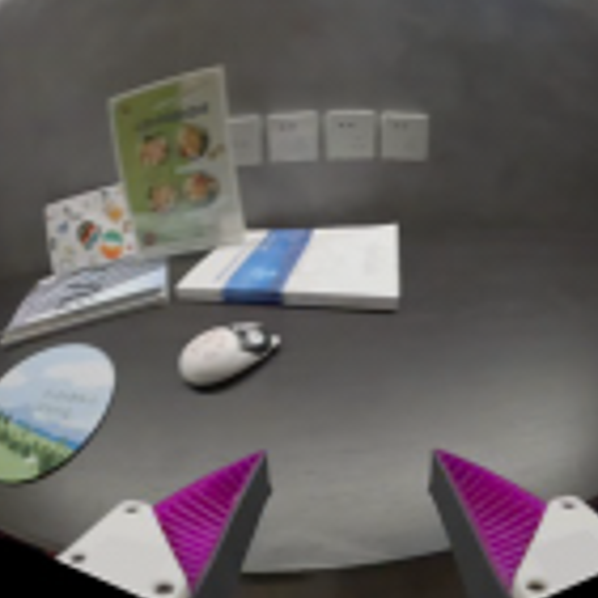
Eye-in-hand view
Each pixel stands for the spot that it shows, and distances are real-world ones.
Question: From the spot at column 65, row 396, how far is the spot at column 197, row 341?
Answer: 169 millimeters

Question: Find the distance between the dark worktop near column 421, row 392 and the spot at column 375, row 536.
Answer: 149 millimeters

Question: distance camera the spot at column 48, row 315
Answer: 459 millimeters

Question: Does this frame include the smaller card? Write 1 for yes and 0 for no.
Answer: 1

Question: Give the pixel coordinates of a flat book.
Answer: column 294, row 265

Question: If you measured straight from the round mouse mat near column 44, row 405 to the spot at column 61, row 315 with a ruler, what would you get?
Answer: 182 millimeters

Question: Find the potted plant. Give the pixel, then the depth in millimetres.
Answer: I don't see a potted plant.

